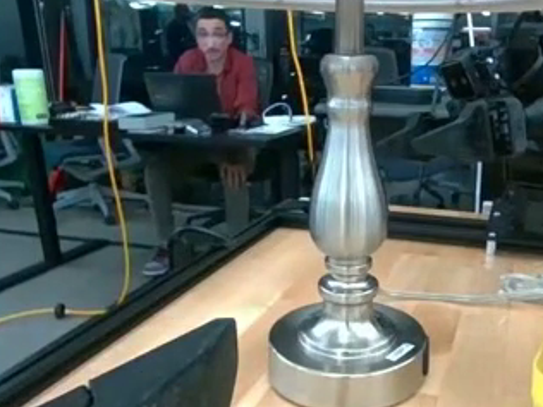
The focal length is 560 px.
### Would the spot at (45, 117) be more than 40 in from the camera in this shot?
Yes

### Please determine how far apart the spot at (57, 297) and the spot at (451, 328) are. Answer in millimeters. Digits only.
2554

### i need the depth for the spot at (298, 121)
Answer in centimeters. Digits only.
251.2

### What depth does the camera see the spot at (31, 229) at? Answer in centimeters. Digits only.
381.8

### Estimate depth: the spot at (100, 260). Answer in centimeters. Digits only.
325.5

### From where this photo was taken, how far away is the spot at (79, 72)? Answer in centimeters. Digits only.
417.5

